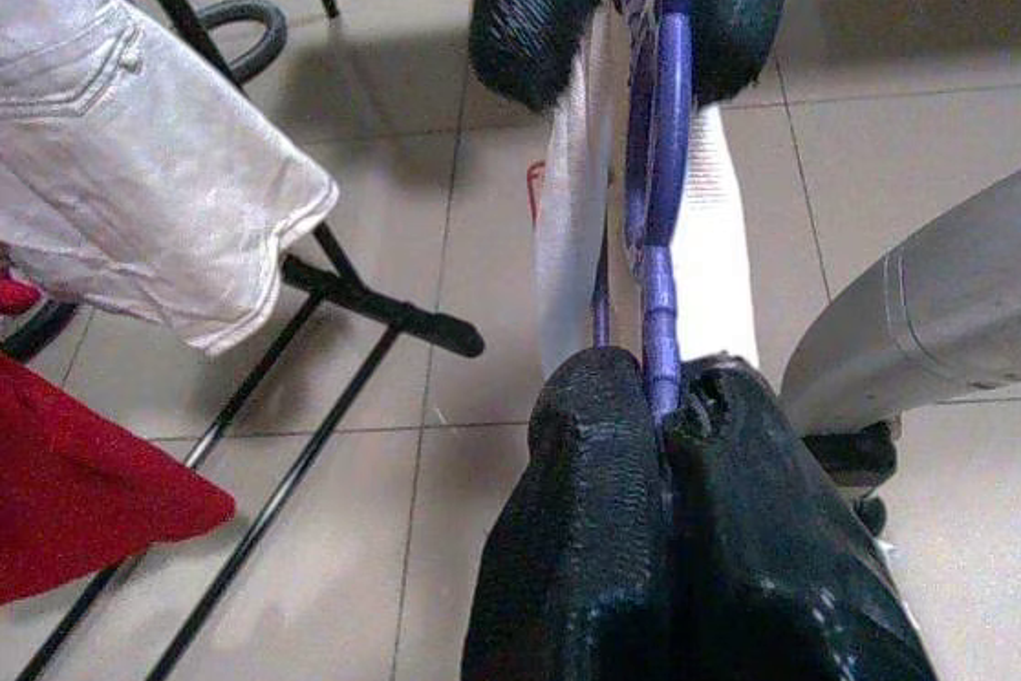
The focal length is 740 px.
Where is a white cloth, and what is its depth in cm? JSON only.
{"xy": [156, 200], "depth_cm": 53.1}
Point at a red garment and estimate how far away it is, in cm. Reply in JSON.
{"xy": [92, 493], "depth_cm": 64.3}
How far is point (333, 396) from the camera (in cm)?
100.8
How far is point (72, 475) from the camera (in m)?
0.609
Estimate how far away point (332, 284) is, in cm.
104.5
